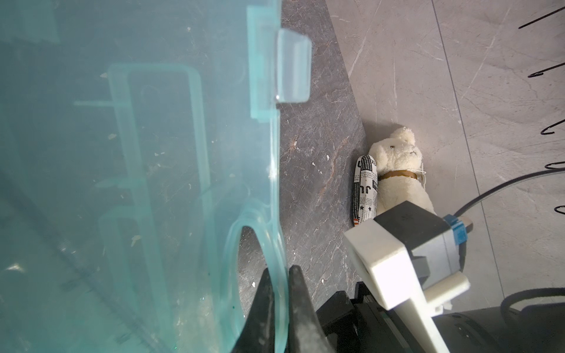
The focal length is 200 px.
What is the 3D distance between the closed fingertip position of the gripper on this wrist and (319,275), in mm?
266

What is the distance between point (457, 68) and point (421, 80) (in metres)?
0.063

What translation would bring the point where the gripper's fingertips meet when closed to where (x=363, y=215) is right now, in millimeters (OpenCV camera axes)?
(159, 32, 289)

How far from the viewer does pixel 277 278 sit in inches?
3.19

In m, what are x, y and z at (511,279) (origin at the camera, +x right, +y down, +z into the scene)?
(0.526, 0.234, 0.451)

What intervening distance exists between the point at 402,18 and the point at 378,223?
20.75 inches

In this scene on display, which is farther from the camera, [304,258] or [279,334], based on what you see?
[304,258]

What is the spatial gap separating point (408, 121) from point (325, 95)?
23.9 cm

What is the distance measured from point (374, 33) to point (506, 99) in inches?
11.66

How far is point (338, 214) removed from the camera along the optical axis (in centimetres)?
38.4

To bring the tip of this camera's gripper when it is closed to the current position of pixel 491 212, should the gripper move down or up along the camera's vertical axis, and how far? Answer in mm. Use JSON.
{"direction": "down", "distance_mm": 38}

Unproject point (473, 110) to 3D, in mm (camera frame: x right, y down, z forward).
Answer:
(403, -118, 414)

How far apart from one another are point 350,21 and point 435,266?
1.894ft

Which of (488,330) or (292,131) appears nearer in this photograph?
(488,330)

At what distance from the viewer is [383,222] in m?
0.107

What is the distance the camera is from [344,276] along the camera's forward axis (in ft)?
1.213

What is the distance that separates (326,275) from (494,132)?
43.8cm

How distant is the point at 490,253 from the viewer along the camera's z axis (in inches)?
18.19

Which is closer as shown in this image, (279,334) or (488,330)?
(279,334)

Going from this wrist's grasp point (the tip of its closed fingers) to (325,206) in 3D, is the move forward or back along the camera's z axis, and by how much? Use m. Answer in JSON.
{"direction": "forward", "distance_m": 0.268}

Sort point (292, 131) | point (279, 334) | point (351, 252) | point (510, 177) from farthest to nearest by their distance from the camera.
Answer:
point (510, 177), point (292, 131), point (351, 252), point (279, 334)

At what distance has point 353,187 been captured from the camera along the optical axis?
429 mm

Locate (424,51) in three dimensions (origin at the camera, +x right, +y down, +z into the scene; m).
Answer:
(0.315, -0.246, 0.435)

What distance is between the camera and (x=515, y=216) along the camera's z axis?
0.418m

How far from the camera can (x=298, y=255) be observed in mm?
305

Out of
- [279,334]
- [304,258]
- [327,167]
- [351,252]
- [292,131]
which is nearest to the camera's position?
[279,334]

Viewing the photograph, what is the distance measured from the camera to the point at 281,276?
3.21 inches
